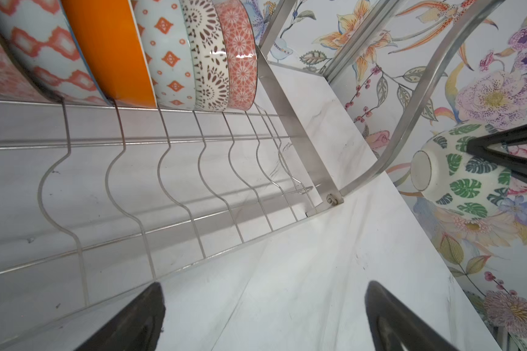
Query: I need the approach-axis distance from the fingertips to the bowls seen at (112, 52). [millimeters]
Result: 111 mm
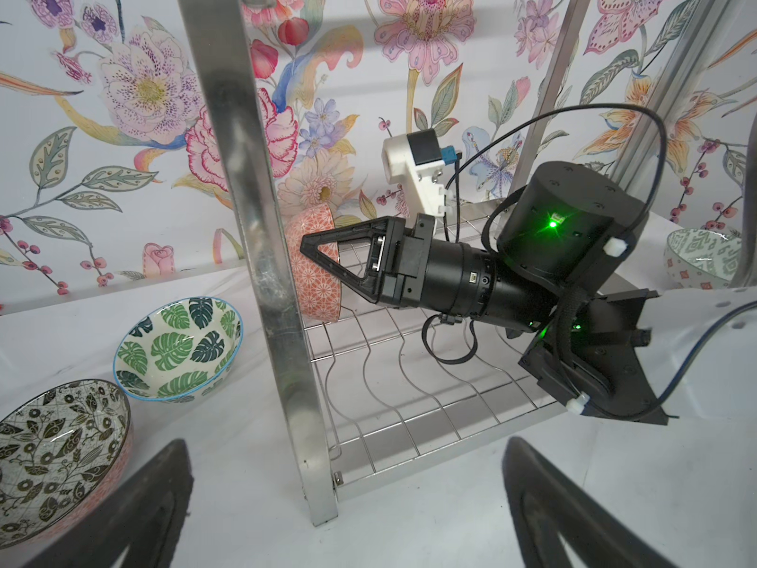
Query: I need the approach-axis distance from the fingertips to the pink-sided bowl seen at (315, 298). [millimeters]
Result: 189 mm
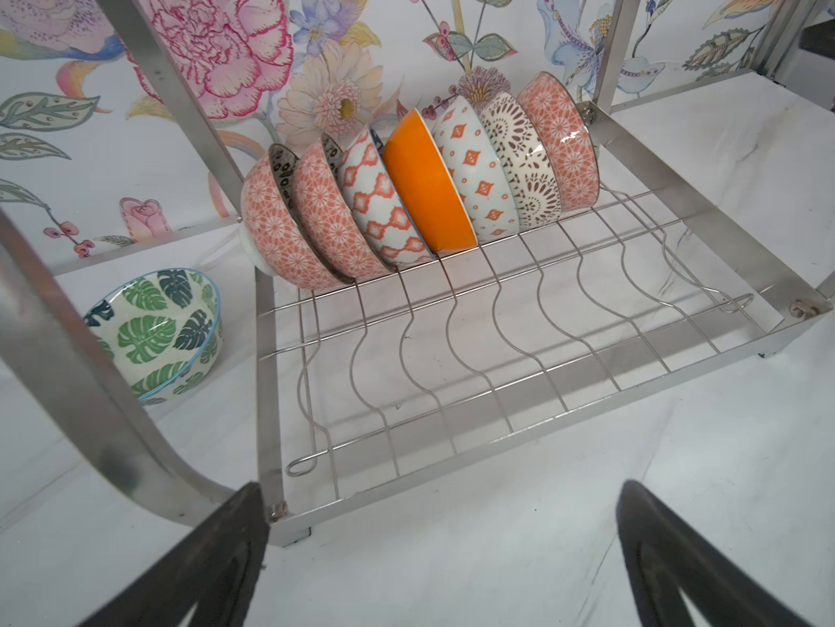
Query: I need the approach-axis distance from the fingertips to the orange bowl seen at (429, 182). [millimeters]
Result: 199 mm
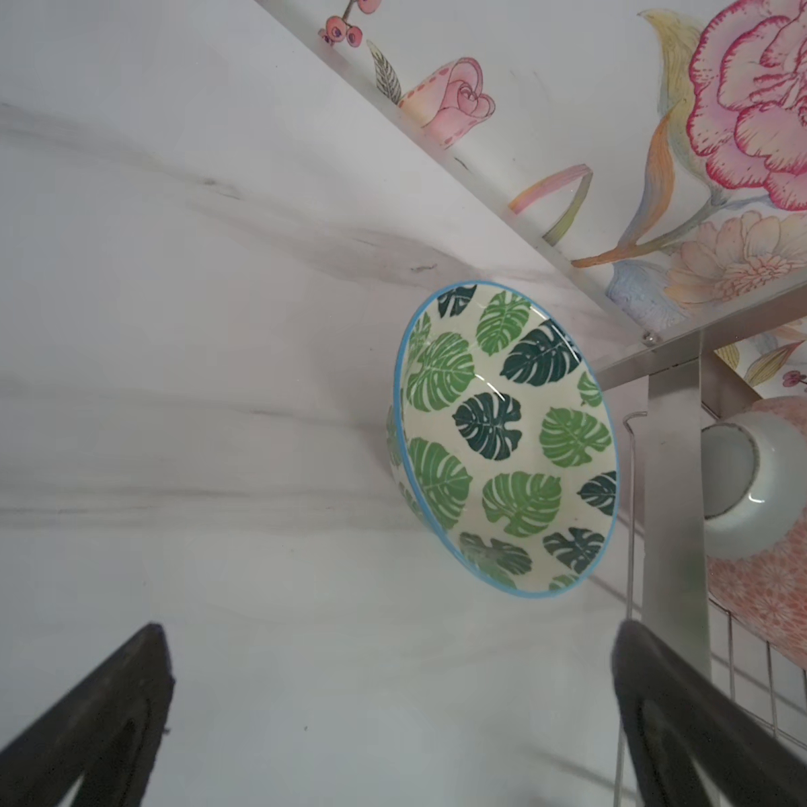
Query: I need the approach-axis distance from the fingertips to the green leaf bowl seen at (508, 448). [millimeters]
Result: 136 mm
